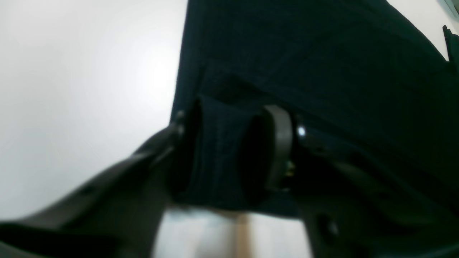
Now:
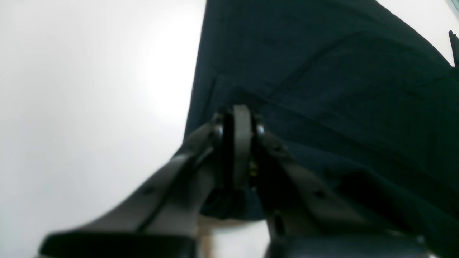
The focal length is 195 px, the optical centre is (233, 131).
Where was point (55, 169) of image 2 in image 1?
out of view
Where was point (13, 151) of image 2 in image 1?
out of view
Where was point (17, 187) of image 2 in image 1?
out of view
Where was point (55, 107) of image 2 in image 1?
out of view
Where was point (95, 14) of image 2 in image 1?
out of view
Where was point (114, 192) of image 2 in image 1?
out of view
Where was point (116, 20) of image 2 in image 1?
out of view
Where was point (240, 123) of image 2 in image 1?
moved
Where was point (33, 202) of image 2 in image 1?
out of view
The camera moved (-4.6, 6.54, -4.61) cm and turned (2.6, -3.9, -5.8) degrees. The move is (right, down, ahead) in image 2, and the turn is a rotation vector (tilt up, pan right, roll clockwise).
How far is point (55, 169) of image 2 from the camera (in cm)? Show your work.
Same point in image 1: out of view, so can't triangulate
Depth ≈ 12.5 cm
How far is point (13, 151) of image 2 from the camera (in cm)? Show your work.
Same point in image 1: out of view, so can't triangulate
Depth ≈ 11.9 cm
